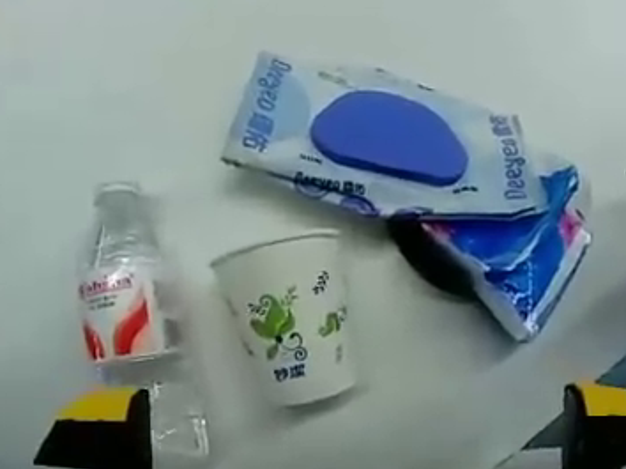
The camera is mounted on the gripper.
Prompt: For a two-finger grasp, how wide is the paper cup? Use inches. Round it.
Response: 2 inches

Prompt: which one closer to camera, the paper cup or the wet-wipe pack at <363, 138>?
[A] the paper cup
[B] the wet-wipe pack
Response: A

Prompt: How far away does the bottle sit from the point where this was shot? Use inches. Round it.
Response: 6 inches

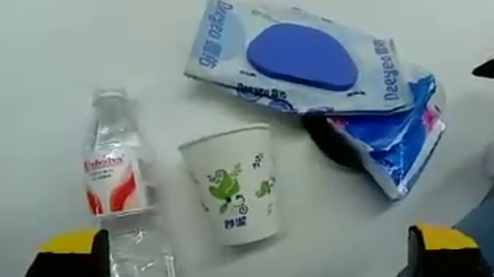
Prompt: which one closer to camera, the paper cup or the wet-wipe pack at <283, 58>?
[A] the wet-wipe pack
[B] the paper cup
Response: B

Prompt: How far away does the bottle sit from the point where this was shot?
[A] 10 inches
[B] 7 inches
Response: B

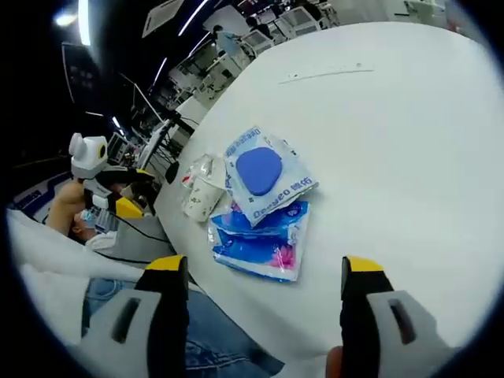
Prompt: How far away does the paper cup sit from the point where this was shot?
[A] 6 inches
[B] 3 inches
[C] 12 inches
[D] 2 inches
Response: C

